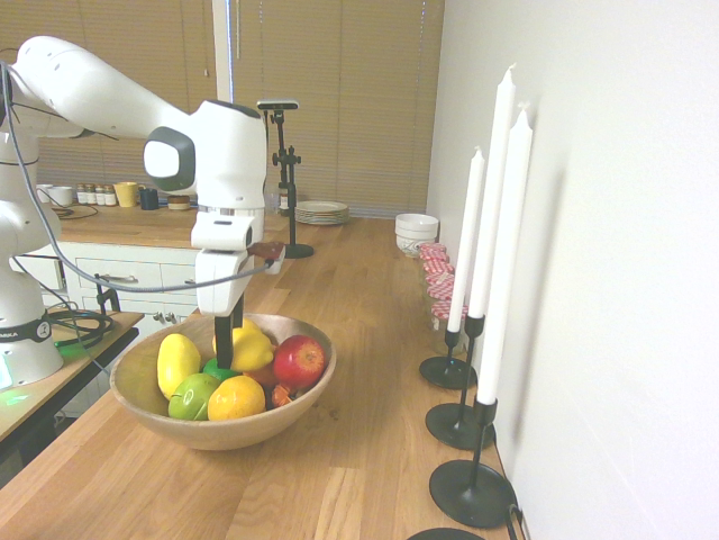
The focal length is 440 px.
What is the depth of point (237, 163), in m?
0.535
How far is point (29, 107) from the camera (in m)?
0.722
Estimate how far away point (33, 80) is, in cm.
66.0
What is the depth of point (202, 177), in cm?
55.0
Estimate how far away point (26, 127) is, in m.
0.745
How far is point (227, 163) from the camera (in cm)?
53.2
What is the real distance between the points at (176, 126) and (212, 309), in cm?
24.4
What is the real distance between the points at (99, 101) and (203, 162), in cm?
25.4
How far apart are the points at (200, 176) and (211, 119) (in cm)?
7.1
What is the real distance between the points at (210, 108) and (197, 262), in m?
0.188
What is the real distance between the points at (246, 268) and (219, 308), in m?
0.121
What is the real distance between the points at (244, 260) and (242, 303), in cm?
7.1
